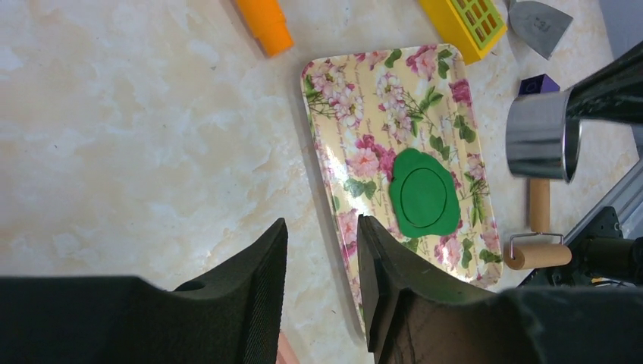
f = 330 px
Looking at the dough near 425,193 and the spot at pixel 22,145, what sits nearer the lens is the spot at pixel 22,145.
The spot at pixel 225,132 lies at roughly 279 millimeters from the camera.
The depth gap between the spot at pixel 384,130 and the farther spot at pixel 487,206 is 58 millimeters.
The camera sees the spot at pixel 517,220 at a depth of 449 millimeters.
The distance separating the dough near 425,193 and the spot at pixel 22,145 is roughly 348 millimeters.
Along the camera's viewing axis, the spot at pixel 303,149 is 309 millimeters out.
